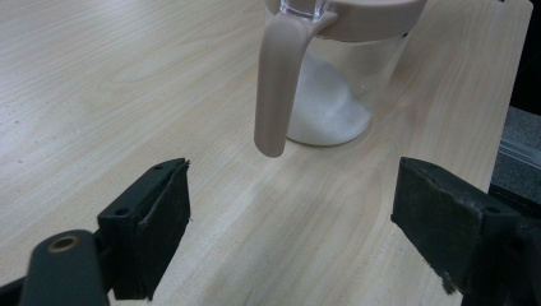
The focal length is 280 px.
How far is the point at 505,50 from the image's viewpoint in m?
0.277

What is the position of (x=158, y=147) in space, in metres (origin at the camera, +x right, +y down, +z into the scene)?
(-0.071, -0.004, 0.176)

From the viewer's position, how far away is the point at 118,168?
0.538 feet

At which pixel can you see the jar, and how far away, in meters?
[332,70], 0.143 meters

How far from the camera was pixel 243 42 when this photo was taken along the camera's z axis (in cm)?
25.8

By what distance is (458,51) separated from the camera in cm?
27.1

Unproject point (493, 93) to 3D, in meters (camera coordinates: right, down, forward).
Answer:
(0.187, -0.050, 0.230)

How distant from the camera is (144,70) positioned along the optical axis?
22.3 cm

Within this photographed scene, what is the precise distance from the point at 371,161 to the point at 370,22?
9.1 cm

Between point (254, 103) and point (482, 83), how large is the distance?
7.91 inches

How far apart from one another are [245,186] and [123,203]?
9.6 cm

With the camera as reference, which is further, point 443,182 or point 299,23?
point 299,23

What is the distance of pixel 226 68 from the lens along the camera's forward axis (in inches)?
9.11

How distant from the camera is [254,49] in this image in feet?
0.828

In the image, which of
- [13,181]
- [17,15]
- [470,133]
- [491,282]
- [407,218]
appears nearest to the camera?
[491,282]

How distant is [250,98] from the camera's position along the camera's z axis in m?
0.210

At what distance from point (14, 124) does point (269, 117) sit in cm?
17.6

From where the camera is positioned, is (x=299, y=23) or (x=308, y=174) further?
(x=308, y=174)
